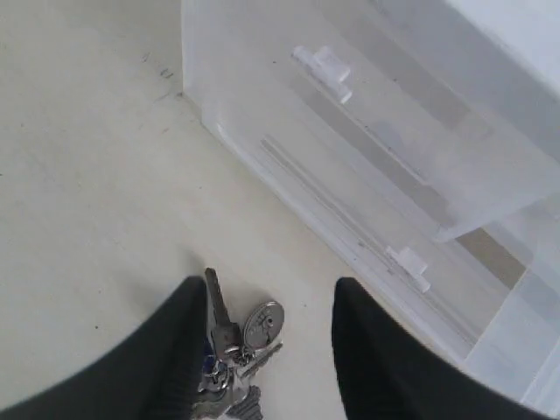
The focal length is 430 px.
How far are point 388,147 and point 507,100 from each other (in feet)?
0.24

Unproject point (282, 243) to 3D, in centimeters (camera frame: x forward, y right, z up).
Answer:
(32.8, 0.3, -3.9)

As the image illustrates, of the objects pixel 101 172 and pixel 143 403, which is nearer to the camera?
pixel 143 403

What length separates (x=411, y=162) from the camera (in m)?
0.20

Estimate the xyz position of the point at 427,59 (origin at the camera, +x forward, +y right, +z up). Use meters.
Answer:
(0.144, 0.049, 0.044)

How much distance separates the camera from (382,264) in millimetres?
331

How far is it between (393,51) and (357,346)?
105 mm

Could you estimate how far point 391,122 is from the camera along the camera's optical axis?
0.611 feet

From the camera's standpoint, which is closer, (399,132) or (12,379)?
(399,132)

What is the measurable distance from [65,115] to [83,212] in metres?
0.08

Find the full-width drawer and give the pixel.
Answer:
[407,263]

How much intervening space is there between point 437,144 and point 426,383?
12.5 centimetres

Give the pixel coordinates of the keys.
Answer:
(234,346)

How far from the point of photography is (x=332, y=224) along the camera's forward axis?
33.5 cm

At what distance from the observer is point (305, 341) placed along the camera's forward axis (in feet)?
1.00

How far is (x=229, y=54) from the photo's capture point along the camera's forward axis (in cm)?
23.1

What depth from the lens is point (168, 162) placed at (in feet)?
1.10

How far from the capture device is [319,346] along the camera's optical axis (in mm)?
305

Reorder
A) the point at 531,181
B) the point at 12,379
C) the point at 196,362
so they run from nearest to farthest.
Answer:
the point at 196,362, the point at 531,181, the point at 12,379
